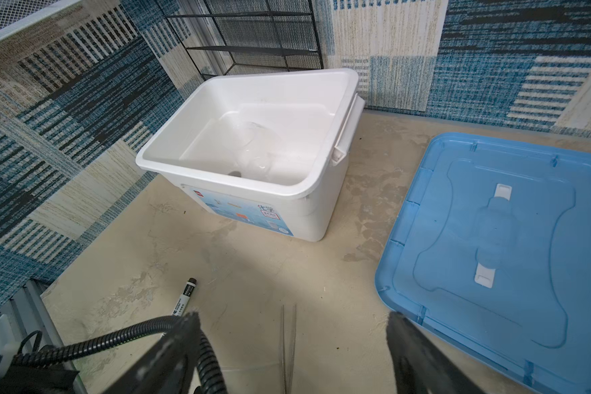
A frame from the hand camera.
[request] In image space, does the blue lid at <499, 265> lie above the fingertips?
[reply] yes
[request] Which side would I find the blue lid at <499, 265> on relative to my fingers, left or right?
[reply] right
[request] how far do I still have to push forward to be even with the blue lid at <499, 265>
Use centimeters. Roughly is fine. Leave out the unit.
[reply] 17
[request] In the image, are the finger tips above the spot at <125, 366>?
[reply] yes
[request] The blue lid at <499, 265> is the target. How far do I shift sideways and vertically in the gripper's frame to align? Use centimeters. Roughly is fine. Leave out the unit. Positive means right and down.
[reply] (28, 12)
